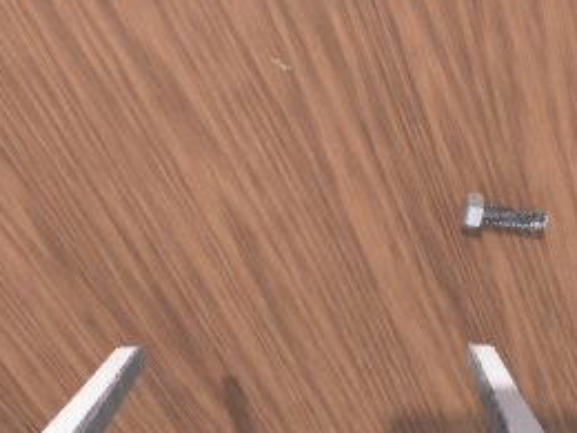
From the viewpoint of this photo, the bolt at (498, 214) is 14.2 centimetres away.
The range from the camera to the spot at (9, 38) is 14.5 centimetres.
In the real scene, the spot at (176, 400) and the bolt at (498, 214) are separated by 12.5 centimetres, point to point.
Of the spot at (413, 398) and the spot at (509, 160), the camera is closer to the spot at (509, 160).
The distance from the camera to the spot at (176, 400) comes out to 18.4 centimetres.
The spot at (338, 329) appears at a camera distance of 16.8 centimetres.
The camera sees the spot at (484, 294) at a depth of 15.9 centimetres.
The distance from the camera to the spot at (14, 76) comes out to 14.9 centimetres.
